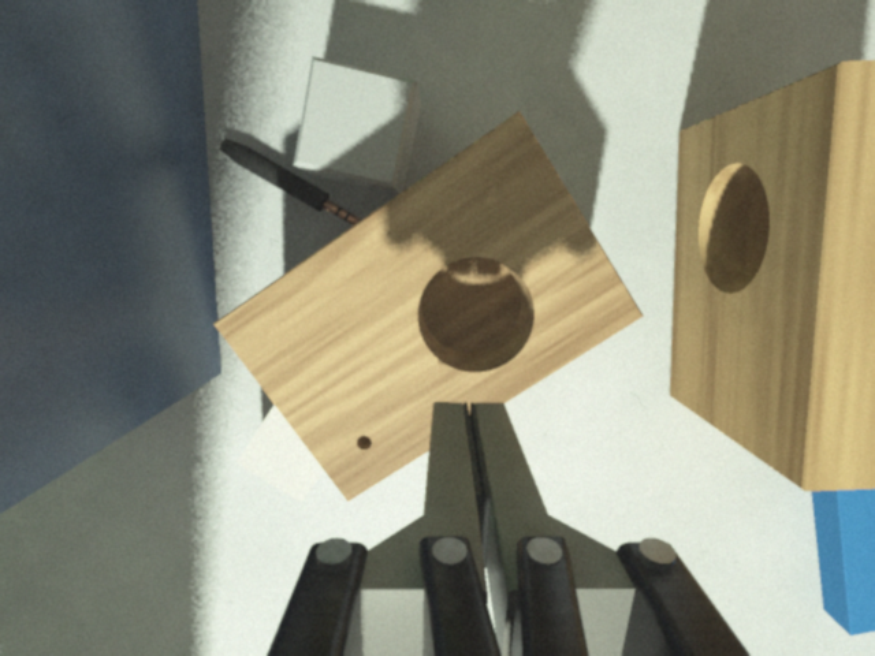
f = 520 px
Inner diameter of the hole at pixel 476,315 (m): 0.030
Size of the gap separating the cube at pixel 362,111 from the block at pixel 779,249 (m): 0.090
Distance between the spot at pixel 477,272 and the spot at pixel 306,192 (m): 0.069
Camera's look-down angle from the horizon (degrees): 80
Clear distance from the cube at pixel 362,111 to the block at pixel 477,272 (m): 0.005
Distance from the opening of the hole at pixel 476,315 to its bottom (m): 0.023
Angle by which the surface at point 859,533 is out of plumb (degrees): 90
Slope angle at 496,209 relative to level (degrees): 0
